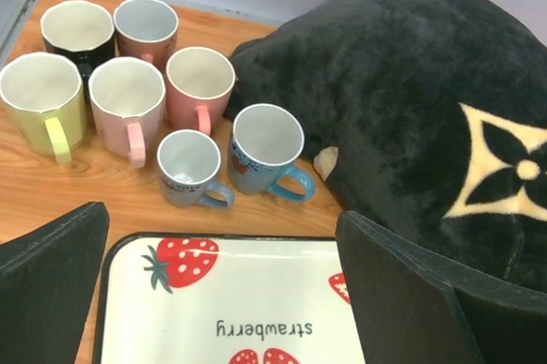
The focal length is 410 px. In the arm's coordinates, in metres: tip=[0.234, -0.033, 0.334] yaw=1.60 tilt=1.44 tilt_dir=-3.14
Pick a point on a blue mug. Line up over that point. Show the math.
Blue mug: pixel (189, 156)
Going straight down, the gripper lands at: (170, 348)
Error right in the image ≈ 0.003 m
Error up in the image ≈ 0.191 m
Image right, in the arm's axes = (cos(yaw), sin(yaw)) = (cos(1.60), sin(1.60)) = (-0.029, 1.000)
Image up, in the arm's axes = (-sin(yaw), cos(yaw)) = (-1.000, -0.029)
Move = error right * image right + error up * image up = 0.003 * (-0.029, 1.000) + 0.191 * (-1.000, -0.029) = (-0.191, -0.003) m
Goal = tip + move = (0.234, -0.033) + (-0.191, -0.003) = (0.043, -0.036) m
Length of the move = sqrt((-0.191)^2 + (-0.003)^2) = 0.191 m
Already lined up (within 0.02 m)? 0.191 >= 0.02, so no
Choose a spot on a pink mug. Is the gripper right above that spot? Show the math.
Pink mug: pixel (126, 81)
Going straight down, the gripper lands at: (170, 348)
Error right in the image ≈ -0.077 m
Error up in the image ≈ 0.265 m
Image right, in the arm's axes = (cos(yaw), sin(yaw)) = (cos(1.60), sin(1.60)) = (-0.029, 1.000)
Image up, in the arm's axes = (-sin(yaw), cos(yaw)) = (-1.000, -0.029)
Move = error right * image right + error up * image up = -0.077 * (-0.029, 1.000) + 0.265 * (-1.000, -0.029) = (-0.263, -0.085) m
Goal = tip + move = (0.234, -0.033) + (-0.263, -0.085) = (-0.029, -0.118) m
Length of the move = sqrt((-0.263)^2 + (-0.085)^2) = 0.276 m
Lined up (within 0.02 m)? 0.276 >= 0.02, so no
